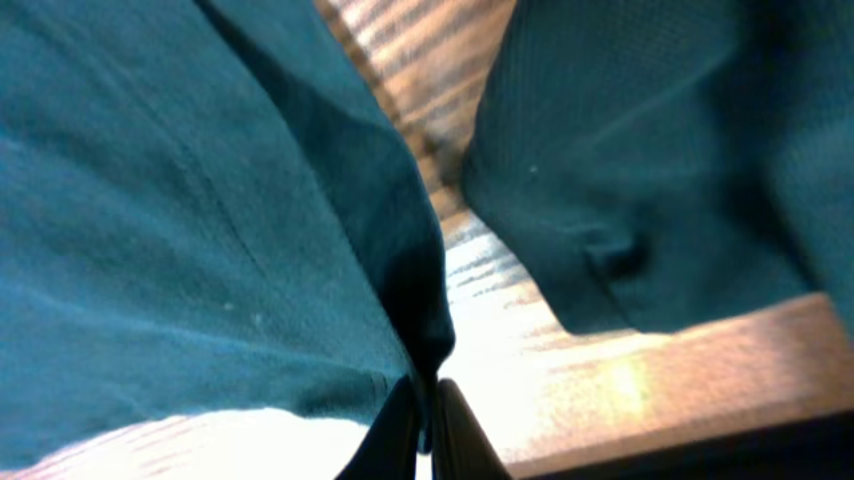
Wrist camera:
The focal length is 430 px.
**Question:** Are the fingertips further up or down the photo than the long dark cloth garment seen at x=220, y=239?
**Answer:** Down.

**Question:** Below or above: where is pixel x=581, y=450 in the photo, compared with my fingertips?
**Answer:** Below.

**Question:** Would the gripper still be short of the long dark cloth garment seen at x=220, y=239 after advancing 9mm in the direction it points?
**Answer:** Yes.

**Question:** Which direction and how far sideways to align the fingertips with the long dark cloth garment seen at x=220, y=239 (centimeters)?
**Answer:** Left by 4.9cm.

